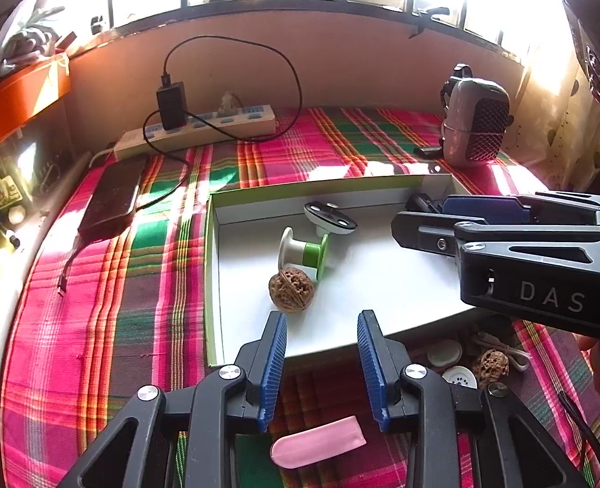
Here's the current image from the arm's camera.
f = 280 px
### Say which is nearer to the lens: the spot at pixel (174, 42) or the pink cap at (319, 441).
The closer one is the pink cap at (319, 441).

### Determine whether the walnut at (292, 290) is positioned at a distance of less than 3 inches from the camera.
No.

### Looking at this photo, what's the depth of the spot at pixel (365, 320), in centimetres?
It's roughly 10.7 centimetres from the lens.

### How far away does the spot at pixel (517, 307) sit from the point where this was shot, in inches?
2.3 inches from the camera.

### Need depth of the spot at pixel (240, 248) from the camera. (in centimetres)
22.6 centimetres.

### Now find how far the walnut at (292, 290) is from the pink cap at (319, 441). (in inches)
About 3.6 inches apart.

